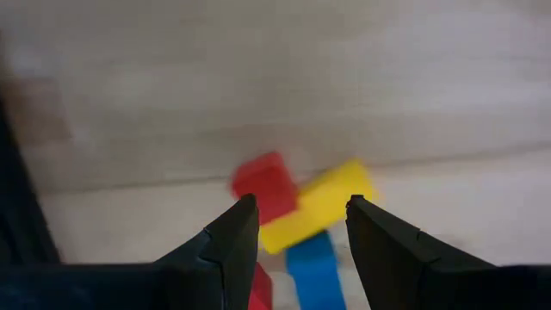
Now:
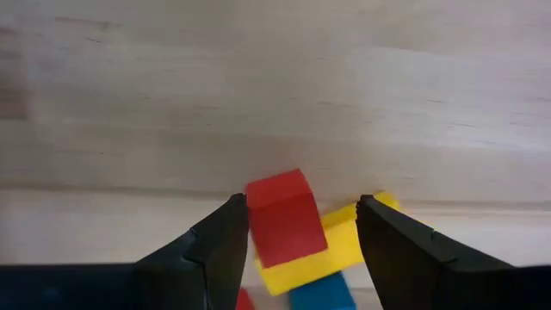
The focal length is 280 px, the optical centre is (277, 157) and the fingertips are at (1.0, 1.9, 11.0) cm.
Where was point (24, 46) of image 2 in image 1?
[58, 86]
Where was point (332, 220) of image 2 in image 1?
[309, 188]
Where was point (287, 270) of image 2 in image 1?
[278, 230]
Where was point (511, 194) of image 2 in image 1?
[475, 146]
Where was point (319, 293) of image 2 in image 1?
[308, 248]
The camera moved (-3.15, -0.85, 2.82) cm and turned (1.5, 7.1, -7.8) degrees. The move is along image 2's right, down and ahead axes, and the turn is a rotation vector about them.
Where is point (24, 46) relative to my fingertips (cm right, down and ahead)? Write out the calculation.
Match in image 1: (58, 86)
Lens distortion: small, but the point shifts too little to triangulate reliably
Estimated depth ~ 11.7 cm
Right of the camera = (x - centre x) * depth / focal length = (24 - 277) * 11.7 / 280 = -10.6 cm
Down from the camera = (y - centre y) * depth / focal length = (46 - 157) * 11.7 / 280 = -4.6 cm
From the fingertips = (right, down, depth) - fingertips = (-10.6, -4.6, 11.7) - (1.0, 1.9, 11.0) = (-11.6, -6.5, 0.7) cm
Between the fingers? no
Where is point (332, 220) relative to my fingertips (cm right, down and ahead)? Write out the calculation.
Match in image 1: (309, 188)
Lens distortion: small
With the camera's turn undone = (309, 188) rotated by (-1.5, -7.1, 7.8) degrees = (269, 197)
Disparity in x = 269 - 332 = -63 px
Pixels from centre = 269 - 277 = -8 px
Depth = (focal length * move right - pixels from centre * move ahead) / disparity = (280 * (-3.15) - (-8) * 2.82) / (-63) = (-882 - (-22.56)) / (-63) = -859.44 / (-63) = 13.6 cm
Right of the camera = (x - centre x) * depth / focal length = (332 - 277) * 13.6 / 280 = 2.7 cm
Down from the camera = (y - centre y) * depth / focal length = (220 - 157) * 13.6 / 280 = 3.1 cm
From the fingertips = (right, down, depth) - fingertips = (2.7, 3.1, 13.6) - (1.0, 1.9, 11.0) = (1.7, 1.2, 2.6) cm
Between the fingers? no
